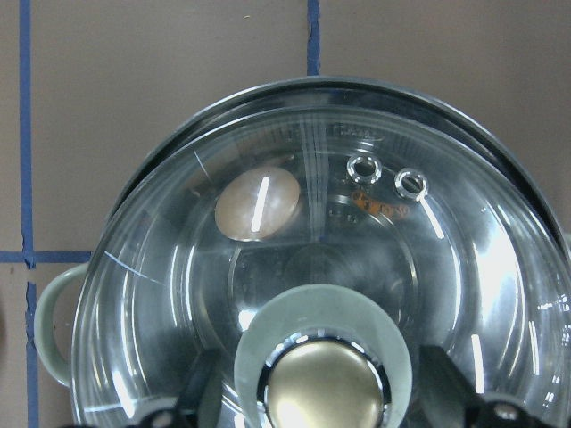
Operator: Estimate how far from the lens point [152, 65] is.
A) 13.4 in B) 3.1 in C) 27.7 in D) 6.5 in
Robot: A)
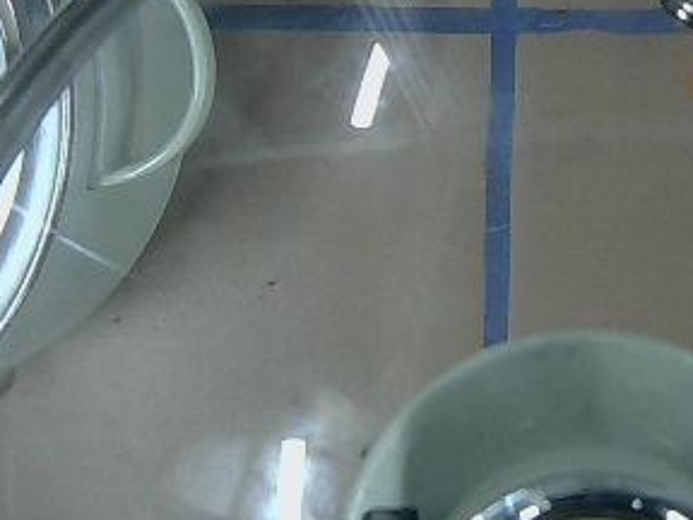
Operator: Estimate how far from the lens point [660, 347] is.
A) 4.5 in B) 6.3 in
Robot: B)
